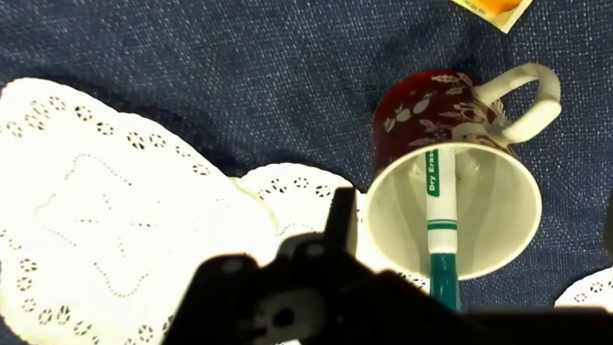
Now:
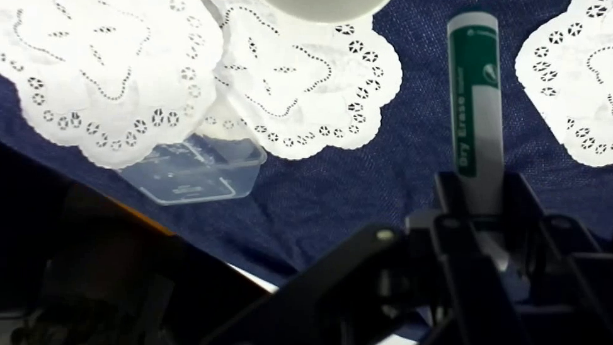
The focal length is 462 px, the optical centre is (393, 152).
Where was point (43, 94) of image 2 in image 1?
[32, 278]
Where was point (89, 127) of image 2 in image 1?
[78, 326]
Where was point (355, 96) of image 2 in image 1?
hidden
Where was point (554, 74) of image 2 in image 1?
hidden
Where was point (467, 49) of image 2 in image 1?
moved
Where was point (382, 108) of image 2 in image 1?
hidden
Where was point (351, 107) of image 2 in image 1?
hidden
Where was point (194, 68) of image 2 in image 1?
hidden
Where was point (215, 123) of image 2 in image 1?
hidden
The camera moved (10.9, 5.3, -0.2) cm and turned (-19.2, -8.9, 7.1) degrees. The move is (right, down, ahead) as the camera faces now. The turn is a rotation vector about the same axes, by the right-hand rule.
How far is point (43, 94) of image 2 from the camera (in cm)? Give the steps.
Same point in image 1: (32, 278)
Lens distortion: small
With the camera's turn undone = (32, 278) rotated by (19.2, 8.9, -7.1) degrees = (155, 149)
Shift in x = 155 - 43 = 112 px
Pixels from centre = 155 - 393 = -238 px
Depth = (focal length * move right - pixels from centre * move ahead) / shift = (462 * 10.9 - (-238) * (-0.2)) / 112 = (5035.8 - 47.6) / 112 = 4988.2 / 112 = 44.5 cm
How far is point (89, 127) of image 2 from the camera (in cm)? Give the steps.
Same point in image 1: (78, 326)
Lens distortion: small
With the camera's turn undone = (78, 326) rotated by (19.2, 8.9, -7.1) degrees = (202, 184)
Shift in x = 202 - 89 = 113 px
Pixels from centre = 202 - 393 = -191 px
Depth = (focal length * move right - pixels from centre * move ahead) / shift = (462 * 10.9 - (-191) * (-0.2)) / 113 = (5035.8 - 38.2) / 113 = 4997.6 / 113 = 44.2 cm
